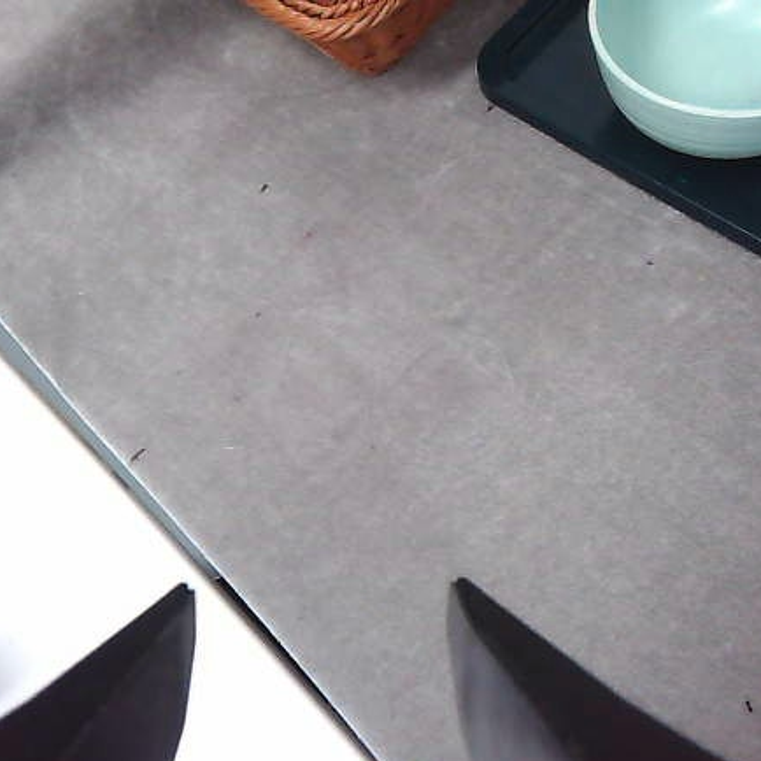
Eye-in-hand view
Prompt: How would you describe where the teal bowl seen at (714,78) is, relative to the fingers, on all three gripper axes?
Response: 18.3 centimetres to the right; 8.6 centimetres up; 29.5 centimetres forward.

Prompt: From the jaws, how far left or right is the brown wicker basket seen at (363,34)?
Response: 2.2 centimetres to the right.

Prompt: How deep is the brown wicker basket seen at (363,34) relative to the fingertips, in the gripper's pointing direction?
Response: 32.2 centimetres.

